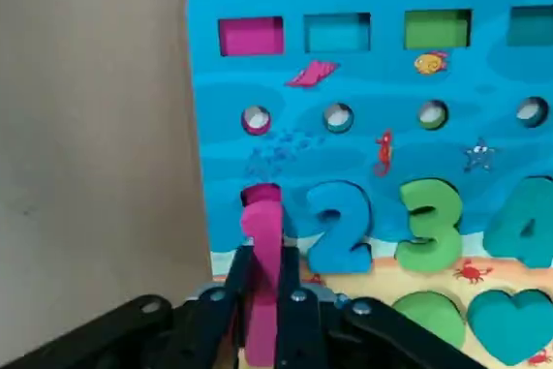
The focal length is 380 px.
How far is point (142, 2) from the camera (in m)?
0.150
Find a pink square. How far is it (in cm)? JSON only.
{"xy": [243, 37], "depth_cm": 14.9}
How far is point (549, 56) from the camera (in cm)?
14.5
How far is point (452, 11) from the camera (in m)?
0.145
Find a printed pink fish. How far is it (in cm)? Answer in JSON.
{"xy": [317, 71], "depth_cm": 14.9}
